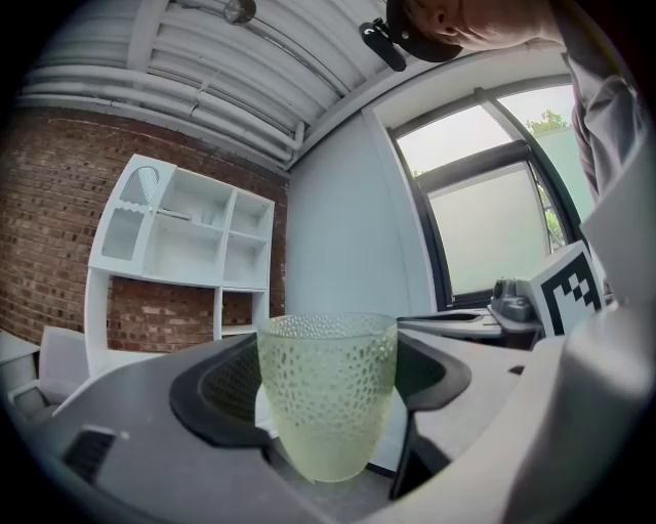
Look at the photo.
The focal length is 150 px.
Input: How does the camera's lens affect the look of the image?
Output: A wide fisheye lens curves the scene and leaves the corners dark.
Input: Now find how far the cup @ column 329, row 395 is from the white cubby shelf @ column 190, row 239. Use mm. Just the number.
Output: 1192
Input: Work out how far the spot at column 222, row 305 is from the spot at column 363, row 243. Use mm. Just the number.
Output: 1041
Input: Is the cup @ column 329, row 395 more in the foreground than the spot at column 353, row 197?
Output: Yep.
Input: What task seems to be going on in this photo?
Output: A gripper seems to be grasping or moving a cup.
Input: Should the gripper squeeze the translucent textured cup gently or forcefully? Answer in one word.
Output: Gently
Input: Find the depth of the white cubby shelf @ column 190, row 239. Use mm. Just the number.
Output: 810
